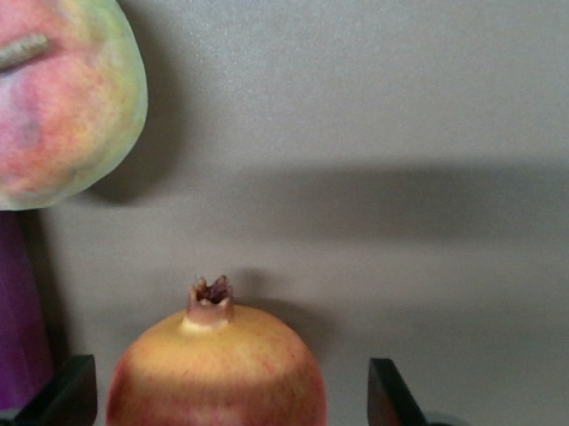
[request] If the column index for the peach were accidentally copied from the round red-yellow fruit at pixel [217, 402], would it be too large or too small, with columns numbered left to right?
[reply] too large
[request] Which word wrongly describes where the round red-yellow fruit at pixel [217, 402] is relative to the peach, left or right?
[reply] left
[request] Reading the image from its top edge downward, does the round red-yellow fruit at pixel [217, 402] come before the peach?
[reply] no
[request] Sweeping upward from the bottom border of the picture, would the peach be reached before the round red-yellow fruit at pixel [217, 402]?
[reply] no
